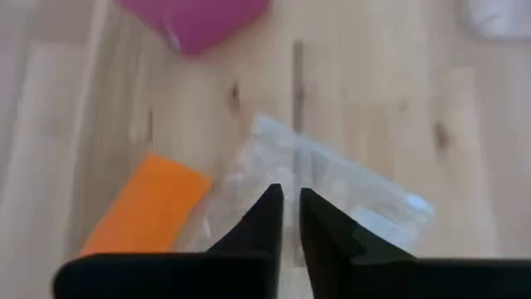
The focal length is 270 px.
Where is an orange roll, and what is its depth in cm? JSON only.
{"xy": [145, 217], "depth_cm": 17.0}
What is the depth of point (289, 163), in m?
0.221
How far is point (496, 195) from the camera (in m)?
0.231
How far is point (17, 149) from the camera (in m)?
0.204
